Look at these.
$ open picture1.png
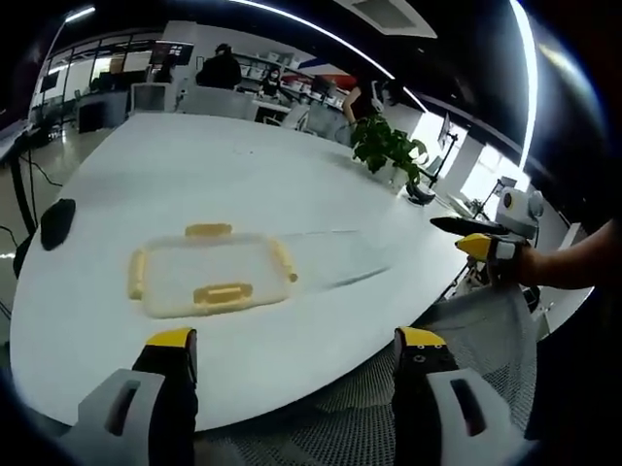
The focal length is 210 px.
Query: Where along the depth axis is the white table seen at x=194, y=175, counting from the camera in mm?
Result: 378
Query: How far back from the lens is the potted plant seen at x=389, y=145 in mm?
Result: 781
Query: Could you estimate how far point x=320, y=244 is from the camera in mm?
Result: 348
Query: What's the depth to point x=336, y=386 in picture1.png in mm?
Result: 168
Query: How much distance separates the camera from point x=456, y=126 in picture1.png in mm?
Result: 4166
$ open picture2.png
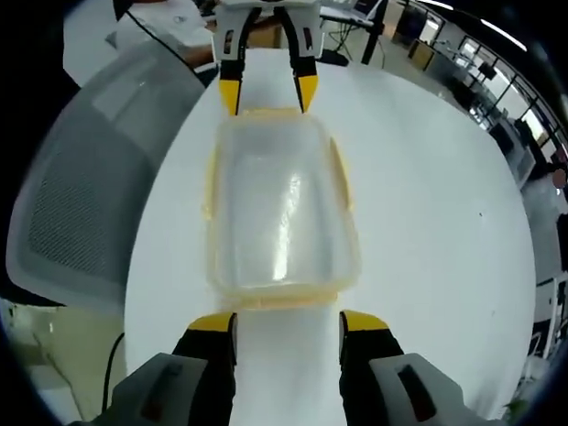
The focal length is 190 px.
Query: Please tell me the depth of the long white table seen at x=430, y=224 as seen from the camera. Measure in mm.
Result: 230
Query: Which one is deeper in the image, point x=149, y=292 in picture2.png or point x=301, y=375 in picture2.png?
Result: point x=149, y=292 in picture2.png
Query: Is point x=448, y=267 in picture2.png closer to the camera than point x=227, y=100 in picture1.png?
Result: Yes.
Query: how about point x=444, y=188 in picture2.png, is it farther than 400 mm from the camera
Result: No.
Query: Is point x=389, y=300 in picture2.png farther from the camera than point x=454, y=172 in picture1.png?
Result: No.
